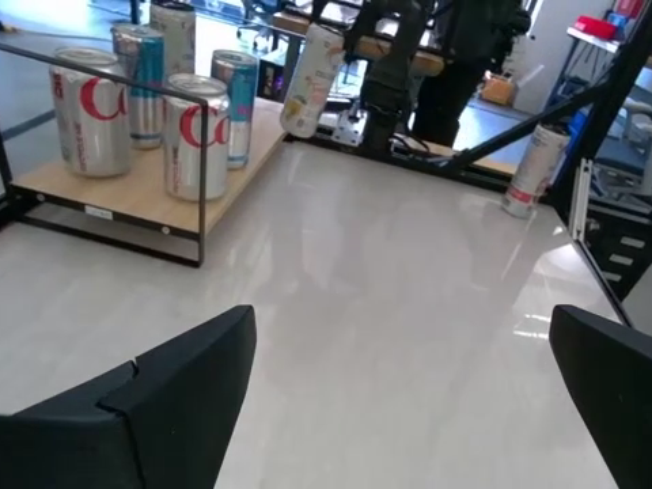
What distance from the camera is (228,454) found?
12.81 inches

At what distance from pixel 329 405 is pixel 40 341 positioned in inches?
9.51

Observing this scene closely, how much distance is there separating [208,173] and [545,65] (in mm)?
4983

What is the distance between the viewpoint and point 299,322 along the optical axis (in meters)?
0.452

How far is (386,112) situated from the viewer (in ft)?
2.538

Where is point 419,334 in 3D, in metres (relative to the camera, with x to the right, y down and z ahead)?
(0.102, 0.099, 0.473)

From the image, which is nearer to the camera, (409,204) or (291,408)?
(291,408)

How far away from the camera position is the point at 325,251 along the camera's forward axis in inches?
22.21

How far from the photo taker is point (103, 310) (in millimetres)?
413

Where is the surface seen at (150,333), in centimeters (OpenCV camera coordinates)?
(-15.4, 7.9, 40.1)

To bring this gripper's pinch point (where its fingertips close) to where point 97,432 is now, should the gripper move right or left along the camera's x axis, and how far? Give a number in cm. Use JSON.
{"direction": "left", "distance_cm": 4.7}

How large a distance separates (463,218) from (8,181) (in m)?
0.620

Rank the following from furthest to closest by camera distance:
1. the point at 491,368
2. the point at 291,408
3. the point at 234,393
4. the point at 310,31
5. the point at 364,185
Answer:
the point at 364,185 → the point at 310,31 → the point at 491,368 → the point at 291,408 → the point at 234,393

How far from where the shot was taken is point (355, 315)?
47.7 cm

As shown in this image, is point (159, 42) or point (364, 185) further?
point (364, 185)

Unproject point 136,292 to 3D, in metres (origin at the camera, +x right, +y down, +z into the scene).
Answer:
(-0.181, 0.047, 0.438)

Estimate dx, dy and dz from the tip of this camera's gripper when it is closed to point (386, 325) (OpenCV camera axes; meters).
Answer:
(0.047, 0.068, 0.367)

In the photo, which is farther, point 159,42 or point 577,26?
point 577,26

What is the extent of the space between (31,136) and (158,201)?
89.31 inches

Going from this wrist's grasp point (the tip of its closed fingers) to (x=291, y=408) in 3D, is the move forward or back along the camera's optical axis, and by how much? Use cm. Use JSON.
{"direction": "forward", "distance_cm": 25.9}

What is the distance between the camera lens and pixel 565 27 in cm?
426.9

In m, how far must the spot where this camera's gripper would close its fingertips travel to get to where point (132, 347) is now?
0.340

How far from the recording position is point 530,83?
4.545 metres

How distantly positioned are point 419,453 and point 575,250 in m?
0.550

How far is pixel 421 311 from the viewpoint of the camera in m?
0.508

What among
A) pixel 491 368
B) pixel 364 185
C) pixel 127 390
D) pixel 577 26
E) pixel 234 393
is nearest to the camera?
pixel 127 390

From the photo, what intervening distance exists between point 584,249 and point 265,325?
61.3 centimetres
